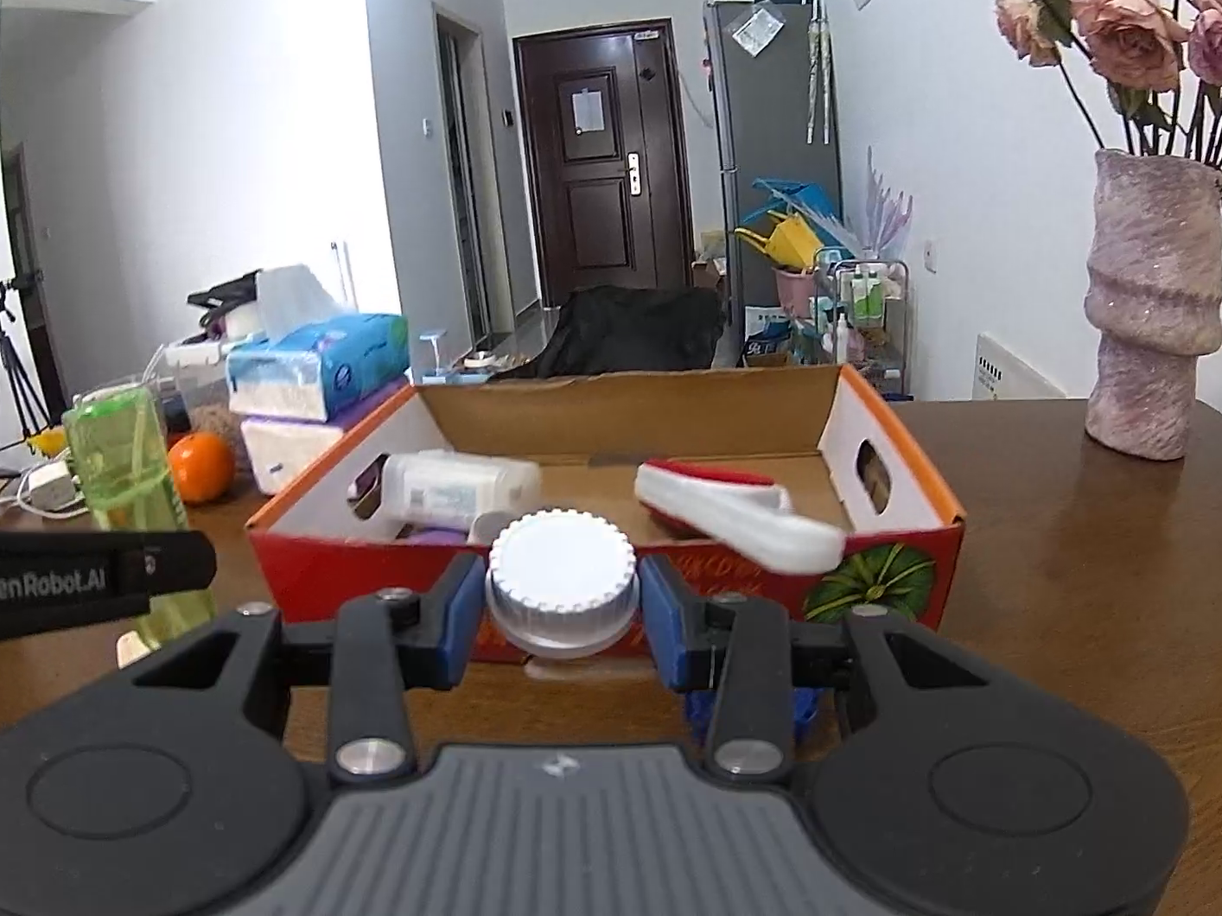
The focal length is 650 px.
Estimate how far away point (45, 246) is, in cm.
307.1
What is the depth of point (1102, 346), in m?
0.396
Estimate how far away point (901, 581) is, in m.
0.232
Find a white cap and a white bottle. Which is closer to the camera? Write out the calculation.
White cap: at (561, 570), depth ≈ 13.8 cm
White bottle: at (457, 488), depth ≈ 36.4 cm
Compare the depths: 13.8 < 36.4
Answer: white cap
